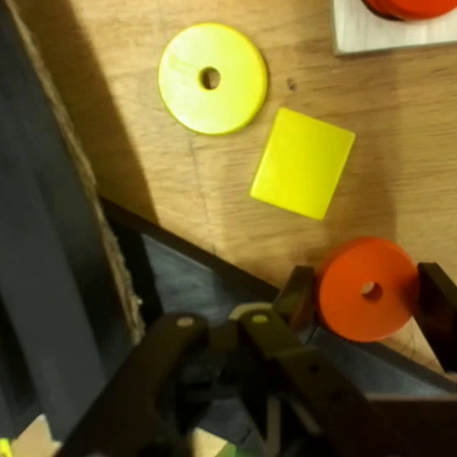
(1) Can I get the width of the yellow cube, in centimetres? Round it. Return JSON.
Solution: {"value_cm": 3}
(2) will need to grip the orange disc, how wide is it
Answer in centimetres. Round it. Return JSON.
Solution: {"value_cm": 3}
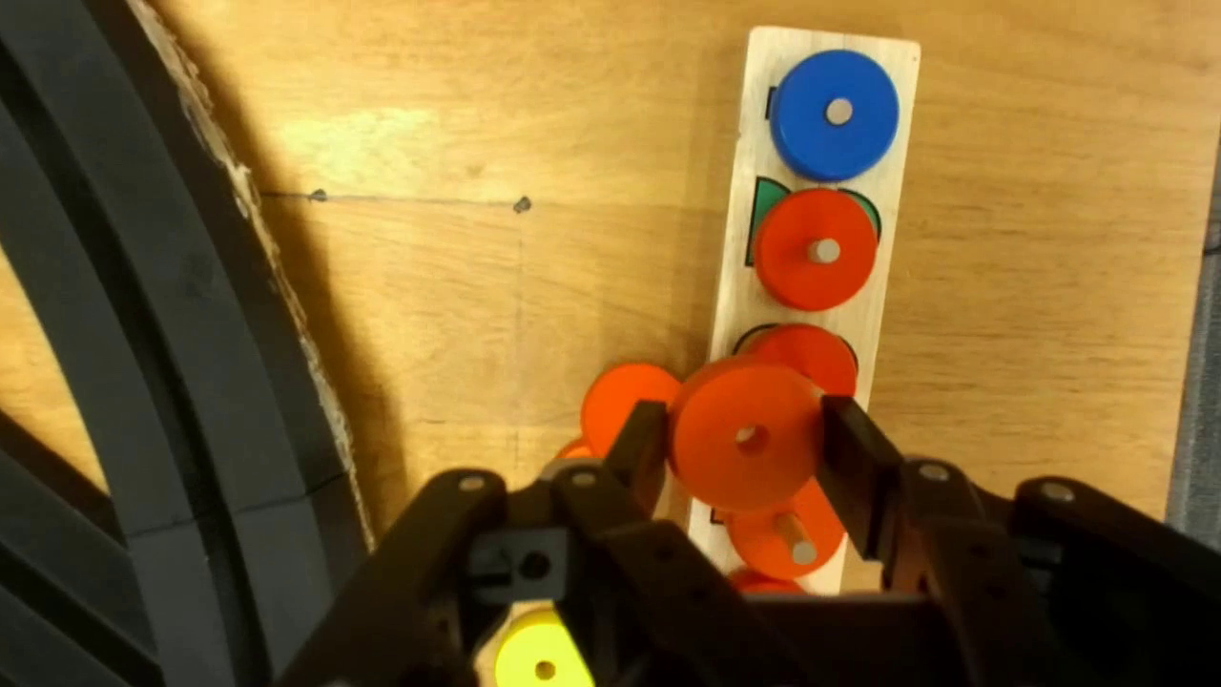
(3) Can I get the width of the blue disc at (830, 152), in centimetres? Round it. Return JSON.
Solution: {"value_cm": 4}
